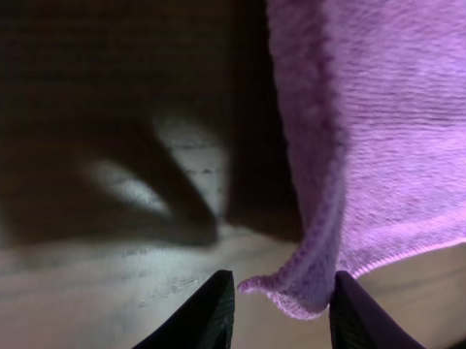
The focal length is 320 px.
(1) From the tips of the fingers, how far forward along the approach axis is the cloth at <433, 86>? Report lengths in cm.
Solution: 3.4 centimetres
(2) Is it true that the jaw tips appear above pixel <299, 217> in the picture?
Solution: no
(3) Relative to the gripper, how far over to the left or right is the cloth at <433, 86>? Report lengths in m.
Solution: right: 0.051 metres
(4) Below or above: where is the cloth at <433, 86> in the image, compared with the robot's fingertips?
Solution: above
